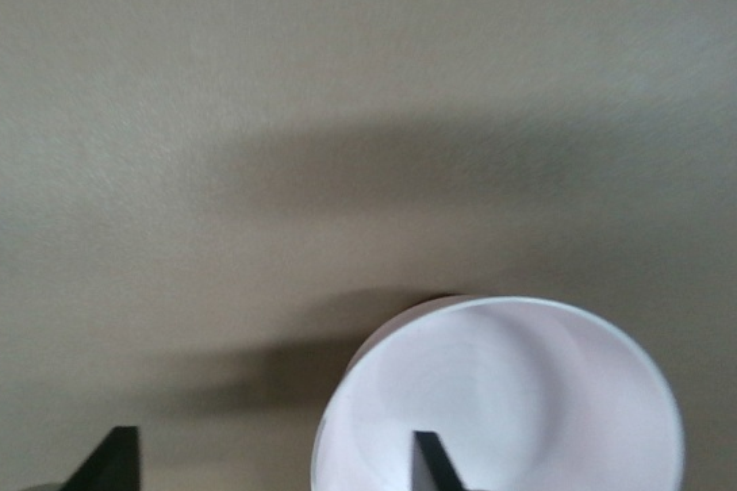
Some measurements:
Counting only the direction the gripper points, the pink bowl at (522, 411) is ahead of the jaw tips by 4.2 centimeters.
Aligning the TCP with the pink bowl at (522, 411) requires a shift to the right.
